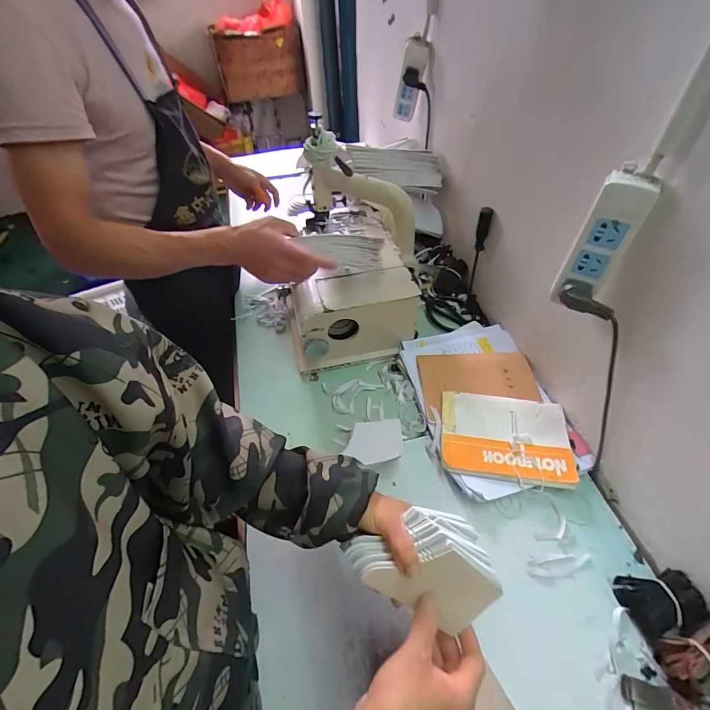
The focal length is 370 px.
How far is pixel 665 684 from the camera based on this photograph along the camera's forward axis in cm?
42.5

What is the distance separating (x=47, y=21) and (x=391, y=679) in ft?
2.60

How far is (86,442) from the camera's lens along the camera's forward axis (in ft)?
0.81

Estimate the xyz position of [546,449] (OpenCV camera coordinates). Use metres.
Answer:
(0.304, 0.151, 0.589)

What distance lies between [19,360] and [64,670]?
167mm

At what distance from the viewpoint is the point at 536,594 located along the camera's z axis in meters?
0.49

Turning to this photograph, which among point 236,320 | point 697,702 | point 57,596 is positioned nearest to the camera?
point 57,596

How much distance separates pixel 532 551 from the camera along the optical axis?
0.52m

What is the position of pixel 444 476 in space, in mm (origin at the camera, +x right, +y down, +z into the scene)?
(140, 190, 582)

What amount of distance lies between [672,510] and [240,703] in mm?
566

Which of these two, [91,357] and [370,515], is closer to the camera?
[91,357]

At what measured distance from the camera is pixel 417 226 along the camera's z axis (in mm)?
920

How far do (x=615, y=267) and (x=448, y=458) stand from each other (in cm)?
34.8

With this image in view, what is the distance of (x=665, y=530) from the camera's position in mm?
498

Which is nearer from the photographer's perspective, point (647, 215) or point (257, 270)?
point (647, 215)

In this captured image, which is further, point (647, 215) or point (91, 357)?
point (647, 215)

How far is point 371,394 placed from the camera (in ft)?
2.29

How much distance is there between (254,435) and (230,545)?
0.13 meters

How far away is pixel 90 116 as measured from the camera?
517mm

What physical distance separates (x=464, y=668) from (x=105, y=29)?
34.62 inches

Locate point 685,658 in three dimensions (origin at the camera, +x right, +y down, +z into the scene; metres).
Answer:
(0.367, 0.337, 0.411)

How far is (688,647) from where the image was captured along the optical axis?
16.45 inches

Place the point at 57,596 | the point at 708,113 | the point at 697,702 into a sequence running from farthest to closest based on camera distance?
the point at 697,702
the point at 708,113
the point at 57,596
